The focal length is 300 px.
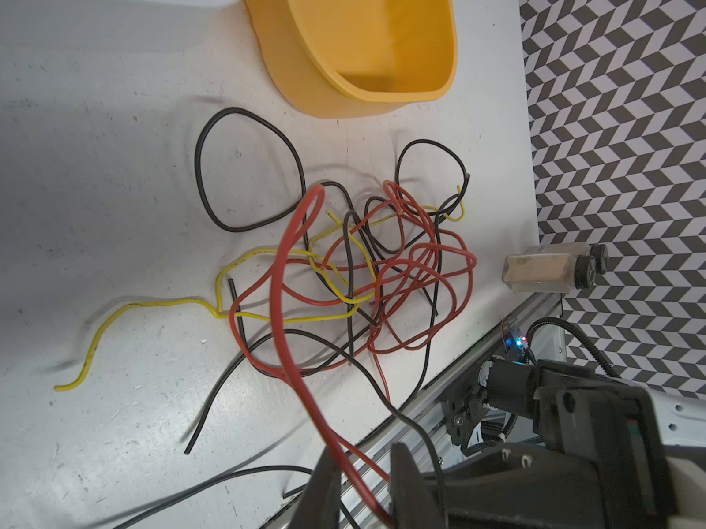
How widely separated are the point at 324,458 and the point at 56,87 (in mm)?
211

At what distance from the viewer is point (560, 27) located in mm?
502

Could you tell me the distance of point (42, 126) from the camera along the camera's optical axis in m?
0.152

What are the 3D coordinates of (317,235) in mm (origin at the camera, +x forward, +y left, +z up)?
(255, 29, 22)

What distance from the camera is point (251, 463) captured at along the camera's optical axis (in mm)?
213

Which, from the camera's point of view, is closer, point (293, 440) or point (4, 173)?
point (4, 173)

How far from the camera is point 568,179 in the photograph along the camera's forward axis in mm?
535

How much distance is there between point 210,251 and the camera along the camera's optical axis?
0.203m

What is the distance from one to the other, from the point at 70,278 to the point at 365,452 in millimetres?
259

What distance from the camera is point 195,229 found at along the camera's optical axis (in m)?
0.197

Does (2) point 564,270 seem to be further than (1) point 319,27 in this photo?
Yes

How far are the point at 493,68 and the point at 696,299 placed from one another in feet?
1.497

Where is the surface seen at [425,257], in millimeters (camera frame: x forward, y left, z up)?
(329, -80, 6)

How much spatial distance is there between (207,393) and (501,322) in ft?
1.368

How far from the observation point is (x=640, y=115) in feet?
1.508

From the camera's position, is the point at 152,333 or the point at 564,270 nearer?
the point at 152,333

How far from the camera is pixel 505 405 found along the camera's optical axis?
349 mm
